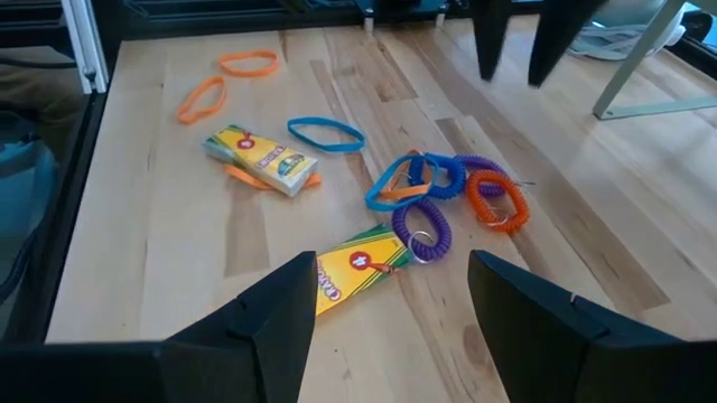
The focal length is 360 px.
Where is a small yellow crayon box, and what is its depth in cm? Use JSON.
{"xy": [364, 259], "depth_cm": 24.9}
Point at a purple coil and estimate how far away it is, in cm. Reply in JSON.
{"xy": [429, 253], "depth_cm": 26.3}
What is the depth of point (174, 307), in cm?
23.1
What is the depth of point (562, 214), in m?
0.305
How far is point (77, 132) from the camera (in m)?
0.326
